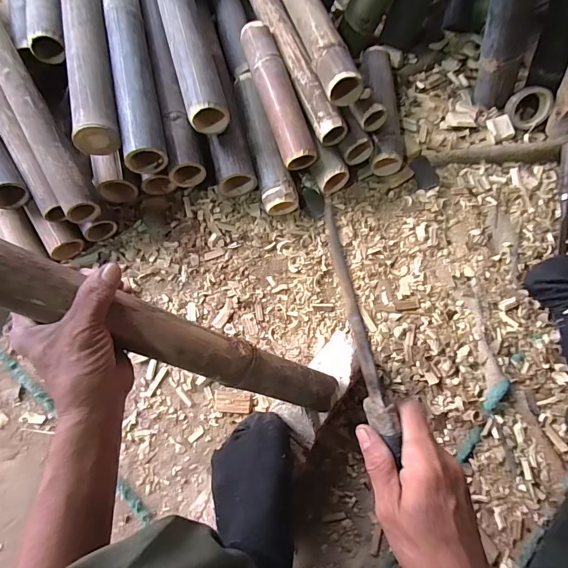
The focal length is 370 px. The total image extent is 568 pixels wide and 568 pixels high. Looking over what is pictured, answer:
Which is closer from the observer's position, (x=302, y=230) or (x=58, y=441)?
(x=58, y=441)

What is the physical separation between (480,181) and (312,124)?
33.6cm

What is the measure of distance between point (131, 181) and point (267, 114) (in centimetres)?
25.4

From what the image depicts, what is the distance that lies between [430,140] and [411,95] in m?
0.110

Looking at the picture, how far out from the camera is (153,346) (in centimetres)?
37.3

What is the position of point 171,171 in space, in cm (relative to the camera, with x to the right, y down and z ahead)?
(-17.9, -18.0, 59.0)

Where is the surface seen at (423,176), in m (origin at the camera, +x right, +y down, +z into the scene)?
(0.257, -0.198, 0.686)

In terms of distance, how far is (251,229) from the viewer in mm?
653

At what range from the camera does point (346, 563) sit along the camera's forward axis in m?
0.521

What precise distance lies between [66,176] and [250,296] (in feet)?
1.082

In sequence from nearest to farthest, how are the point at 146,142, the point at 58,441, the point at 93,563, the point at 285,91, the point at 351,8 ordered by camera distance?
the point at 93,563 → the point at 58,441 → the point at 146,142 → the point at 285,91 → the point at 351,8

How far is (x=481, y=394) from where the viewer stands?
57.9cm

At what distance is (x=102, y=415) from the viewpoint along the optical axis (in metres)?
0.314

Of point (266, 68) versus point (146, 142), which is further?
point (266, 68)

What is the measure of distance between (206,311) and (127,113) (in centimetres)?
32.0

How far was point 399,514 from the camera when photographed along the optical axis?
0.291 meters

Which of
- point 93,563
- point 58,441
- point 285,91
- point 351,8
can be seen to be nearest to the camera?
point 93,563

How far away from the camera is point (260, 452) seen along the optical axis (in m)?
0.483

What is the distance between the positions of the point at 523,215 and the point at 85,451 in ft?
2.439

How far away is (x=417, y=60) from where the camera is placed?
76.9 cm

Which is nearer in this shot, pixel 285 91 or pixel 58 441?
pixel 58 441

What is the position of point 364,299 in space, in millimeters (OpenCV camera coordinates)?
(136, 25, 627)

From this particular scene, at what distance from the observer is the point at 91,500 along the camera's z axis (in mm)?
301
